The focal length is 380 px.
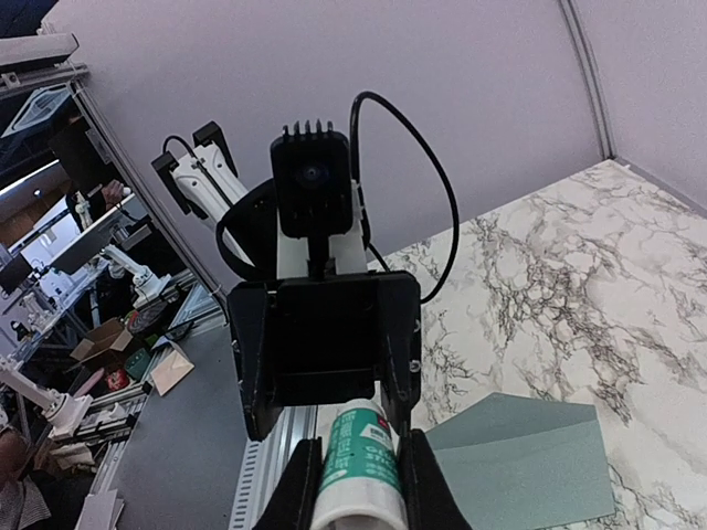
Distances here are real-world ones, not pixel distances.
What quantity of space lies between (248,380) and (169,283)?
1.440 meters

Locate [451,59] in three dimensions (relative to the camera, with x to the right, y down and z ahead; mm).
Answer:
(214, -408, 671)

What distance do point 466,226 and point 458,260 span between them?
111 mm

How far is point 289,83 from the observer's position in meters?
0.696

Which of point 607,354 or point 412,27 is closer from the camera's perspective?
point 607,354

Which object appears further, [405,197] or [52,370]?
[52,370]

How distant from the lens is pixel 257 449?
1.748 feet

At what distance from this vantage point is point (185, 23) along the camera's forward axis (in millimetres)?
620

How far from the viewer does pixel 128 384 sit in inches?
85.78

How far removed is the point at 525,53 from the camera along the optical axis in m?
0.656

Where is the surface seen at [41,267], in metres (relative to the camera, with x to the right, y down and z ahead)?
(-2.868, 0.049, 2.823)

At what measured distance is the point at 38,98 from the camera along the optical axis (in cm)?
284.5

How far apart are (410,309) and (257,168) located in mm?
685

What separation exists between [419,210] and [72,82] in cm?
85.3

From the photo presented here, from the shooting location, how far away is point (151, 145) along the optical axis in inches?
29.69

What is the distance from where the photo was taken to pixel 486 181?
2.620ft

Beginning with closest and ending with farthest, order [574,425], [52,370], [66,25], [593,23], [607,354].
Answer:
[574,425] → [607,354] → [593,23] → [66,25] → [52,370]

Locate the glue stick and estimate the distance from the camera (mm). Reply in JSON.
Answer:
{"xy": [359, 464], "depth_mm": 76}
